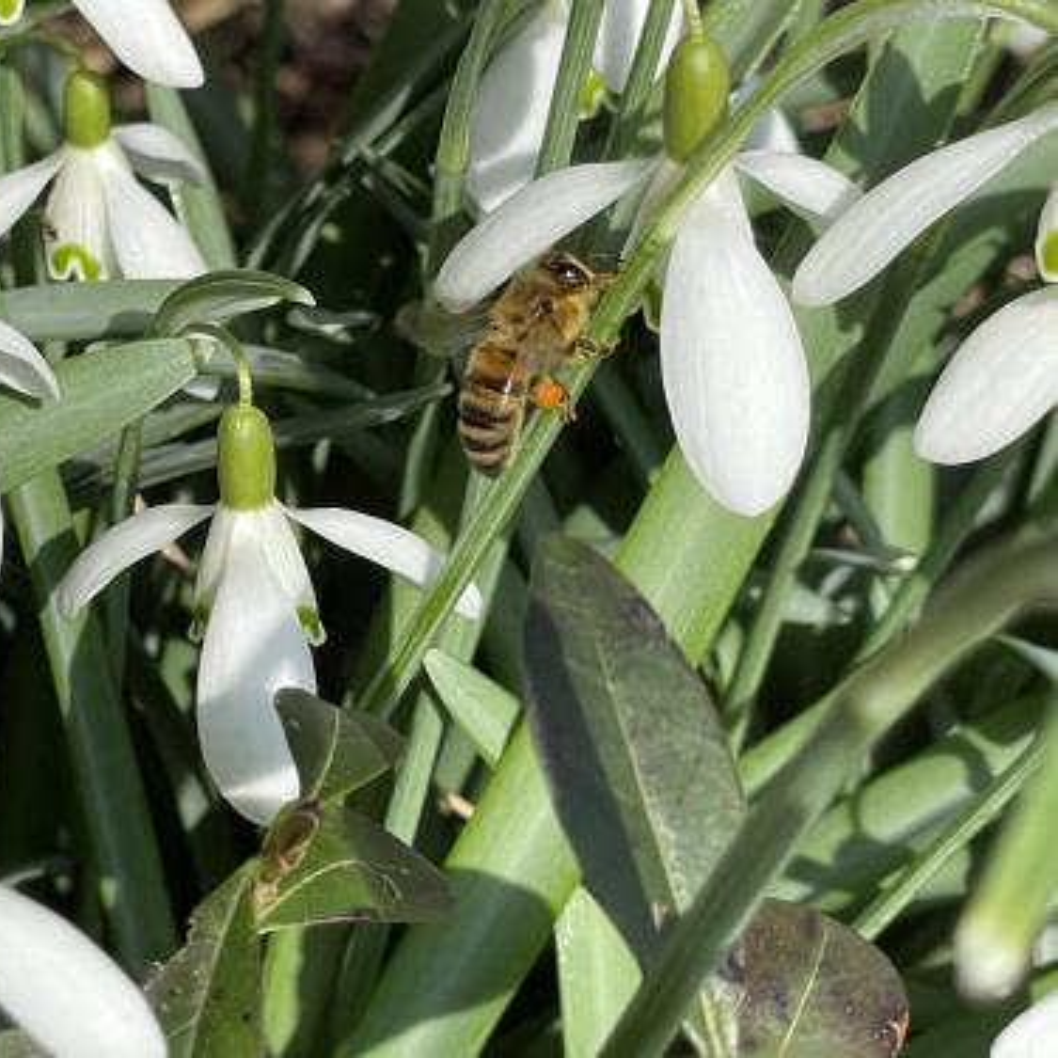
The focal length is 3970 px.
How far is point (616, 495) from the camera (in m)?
0.298
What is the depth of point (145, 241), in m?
0.266
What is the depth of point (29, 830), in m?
0.285
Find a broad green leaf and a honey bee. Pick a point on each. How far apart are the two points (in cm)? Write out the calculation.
Broad green leaf: pixel (7, 433), depth ≈ 24.1 cm
Honey bee: pixel (523, 356), depth ≈ 23.0 cm
Gap across the image ≈ 3.1 cm
Depth gap = 24.1 − 23.0 = 1.1 cm
Straight-line distance = √(gap across the image² + depth gap²) = √(3.1² + 1.1²) = 3.3 cm
